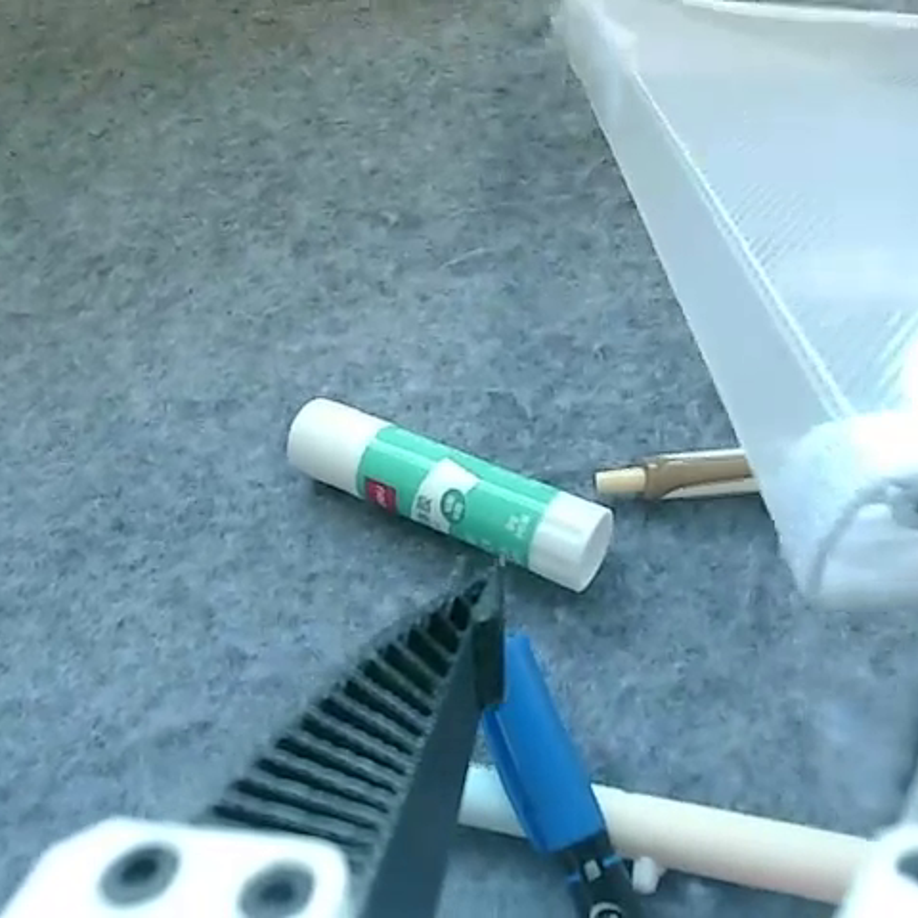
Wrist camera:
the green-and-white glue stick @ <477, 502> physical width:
0.020 metres
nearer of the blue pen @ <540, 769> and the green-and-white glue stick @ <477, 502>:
The blue pen
